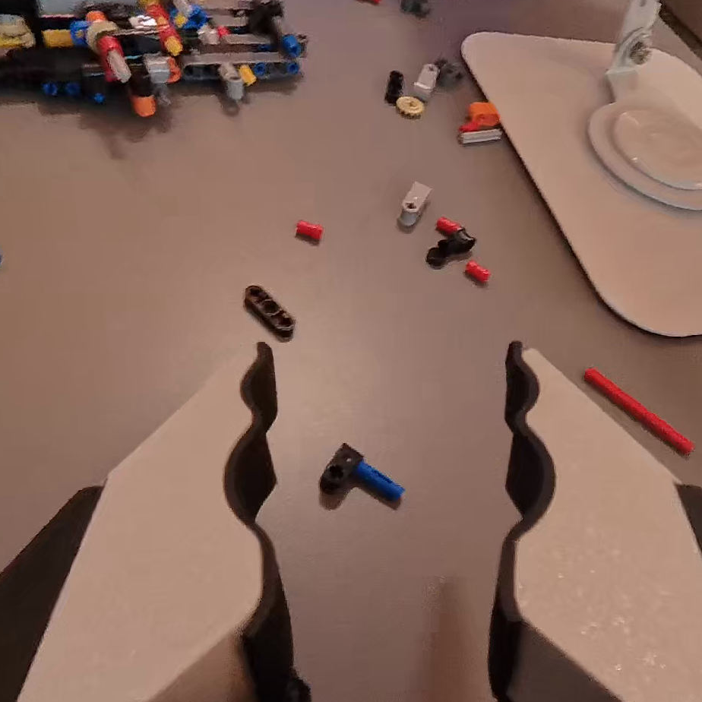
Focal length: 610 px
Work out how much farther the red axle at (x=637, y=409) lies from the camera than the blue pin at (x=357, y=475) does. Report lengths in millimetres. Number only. 32
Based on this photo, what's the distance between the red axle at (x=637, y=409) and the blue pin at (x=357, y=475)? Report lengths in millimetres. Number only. 111
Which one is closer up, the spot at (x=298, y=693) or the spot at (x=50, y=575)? spot at (x=50, y=575)
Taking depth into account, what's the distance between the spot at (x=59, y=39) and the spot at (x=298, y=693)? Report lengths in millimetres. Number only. 276
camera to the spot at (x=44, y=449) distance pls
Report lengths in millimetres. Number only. 178
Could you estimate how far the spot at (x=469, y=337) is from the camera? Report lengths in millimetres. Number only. 233
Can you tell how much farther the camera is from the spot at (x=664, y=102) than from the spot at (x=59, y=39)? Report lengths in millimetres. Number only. 81
